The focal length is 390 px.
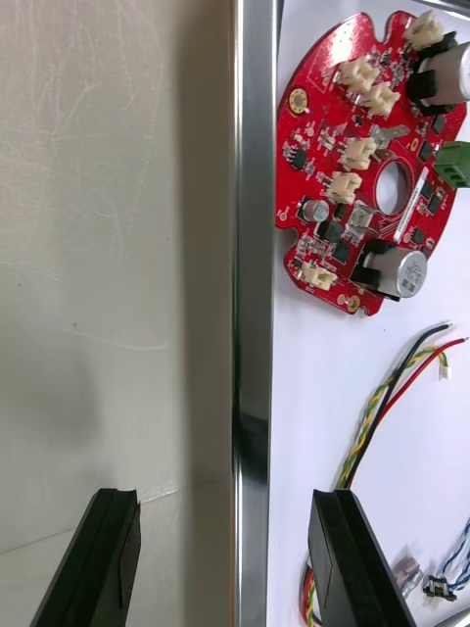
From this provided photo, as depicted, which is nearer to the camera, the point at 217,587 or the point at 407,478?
the point at 217,587

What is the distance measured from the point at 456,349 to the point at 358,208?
0.336 feet

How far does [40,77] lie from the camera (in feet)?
0.312

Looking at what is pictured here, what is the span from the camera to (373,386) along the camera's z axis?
16.4cm

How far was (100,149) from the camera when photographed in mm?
104

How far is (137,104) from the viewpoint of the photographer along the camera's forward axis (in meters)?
0.105

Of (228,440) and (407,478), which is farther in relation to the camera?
(407,478)

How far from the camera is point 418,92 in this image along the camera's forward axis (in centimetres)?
11.9

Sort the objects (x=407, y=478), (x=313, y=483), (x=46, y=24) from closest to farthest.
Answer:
(x=46, y=24), (x=313, y=483), (x=407, y=478)

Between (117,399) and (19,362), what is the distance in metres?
0.030

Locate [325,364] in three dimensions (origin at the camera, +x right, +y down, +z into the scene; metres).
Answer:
(0.038, 0.020, 0.151)

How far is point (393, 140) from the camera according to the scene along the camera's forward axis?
12.6 cm

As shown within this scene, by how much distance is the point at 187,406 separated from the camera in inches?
5.13

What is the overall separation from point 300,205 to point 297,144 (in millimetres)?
17

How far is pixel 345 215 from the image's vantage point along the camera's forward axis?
12.3cm

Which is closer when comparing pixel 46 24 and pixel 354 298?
pixel 46 24

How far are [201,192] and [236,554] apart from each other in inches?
5.09

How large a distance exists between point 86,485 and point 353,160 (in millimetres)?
130

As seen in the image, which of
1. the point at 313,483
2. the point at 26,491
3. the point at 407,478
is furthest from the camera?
the point at 407,478

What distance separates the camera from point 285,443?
0.491ft

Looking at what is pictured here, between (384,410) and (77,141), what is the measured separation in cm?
15.5

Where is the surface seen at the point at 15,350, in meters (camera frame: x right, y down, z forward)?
(-0.058, 0.010, 0.106)

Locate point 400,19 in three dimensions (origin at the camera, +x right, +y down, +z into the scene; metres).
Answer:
(0.052, -0.087, 0.113)
